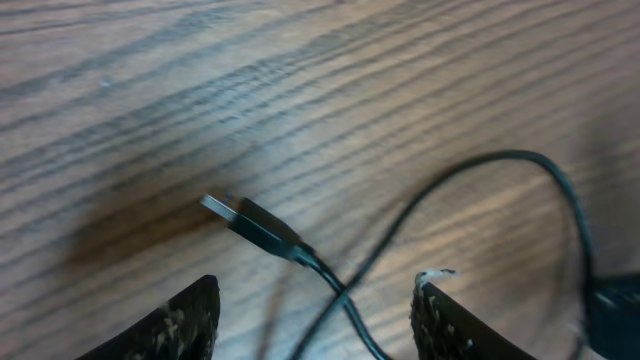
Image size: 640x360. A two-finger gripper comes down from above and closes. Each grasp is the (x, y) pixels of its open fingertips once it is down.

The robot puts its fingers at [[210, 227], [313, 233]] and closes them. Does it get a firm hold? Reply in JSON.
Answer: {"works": false, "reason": "slips"}

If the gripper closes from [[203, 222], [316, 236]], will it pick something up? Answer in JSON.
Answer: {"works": false, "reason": "slips"}

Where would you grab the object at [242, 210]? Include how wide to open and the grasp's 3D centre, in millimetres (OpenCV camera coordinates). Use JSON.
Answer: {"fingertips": [[242, 268], [290, 196]], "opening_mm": 35, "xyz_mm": [-22, 21, 133]}

